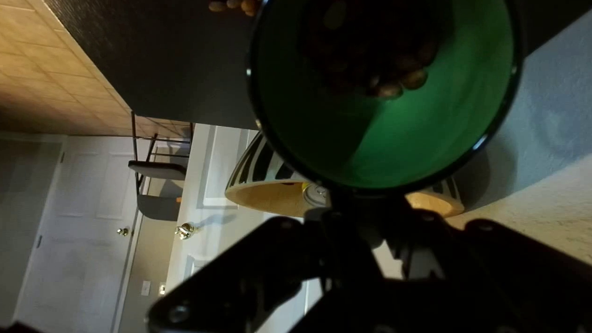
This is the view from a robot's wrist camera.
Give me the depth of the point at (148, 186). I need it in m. 3.22 meters, roughly.
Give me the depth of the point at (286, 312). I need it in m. 1.05 meters, roughly.
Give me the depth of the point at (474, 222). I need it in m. 0.13 meters, roughly.
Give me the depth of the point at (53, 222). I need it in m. 3.44 meters, roughly.
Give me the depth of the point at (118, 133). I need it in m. 3.43 meters, roughly.
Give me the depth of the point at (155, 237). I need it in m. 3.27 meters, roughly.
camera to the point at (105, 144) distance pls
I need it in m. 3.60 meters or so.
